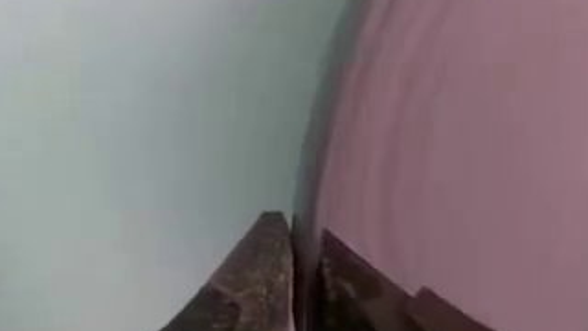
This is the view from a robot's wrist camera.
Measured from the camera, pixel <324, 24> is 13.2 centimeters away.
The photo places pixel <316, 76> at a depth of 13.5 centimeters.
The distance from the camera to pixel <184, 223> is 13.7 centimeters.
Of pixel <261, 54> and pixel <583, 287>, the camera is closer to pixel <261, 54>.
